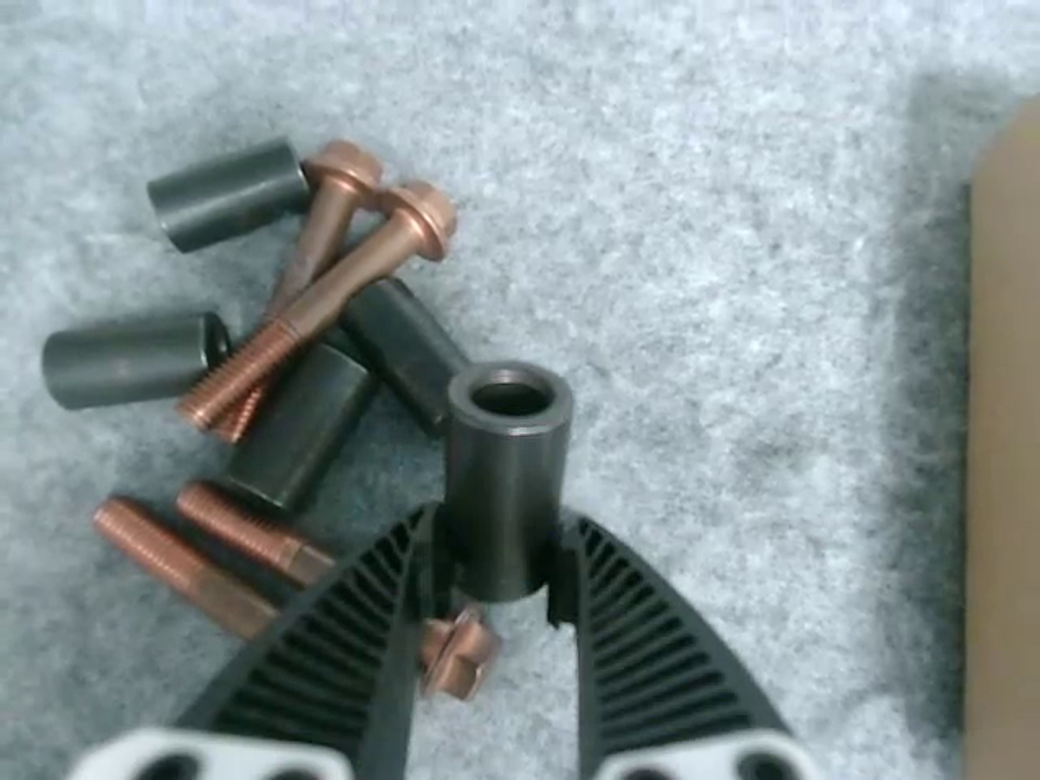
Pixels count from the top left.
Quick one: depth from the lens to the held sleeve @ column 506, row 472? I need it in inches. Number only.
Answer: 4.2
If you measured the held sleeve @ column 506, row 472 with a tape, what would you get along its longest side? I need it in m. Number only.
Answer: 0.041
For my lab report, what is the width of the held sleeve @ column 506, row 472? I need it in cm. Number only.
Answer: 1.8
